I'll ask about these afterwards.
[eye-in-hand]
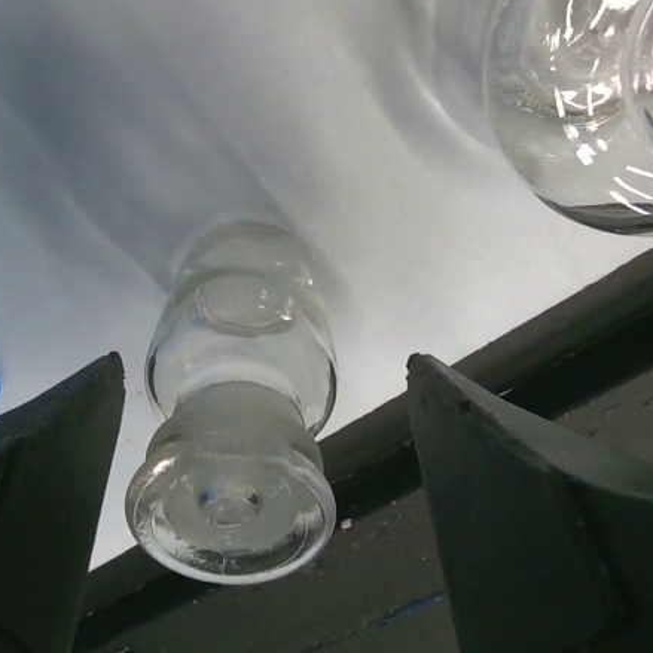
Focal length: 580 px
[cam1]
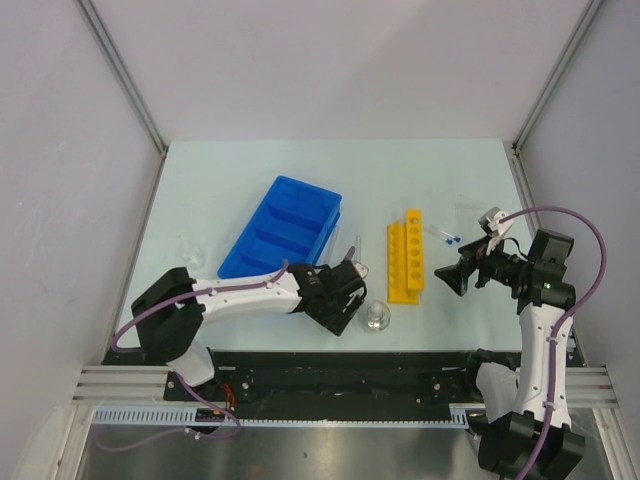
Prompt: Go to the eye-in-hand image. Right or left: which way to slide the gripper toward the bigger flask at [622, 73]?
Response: Right

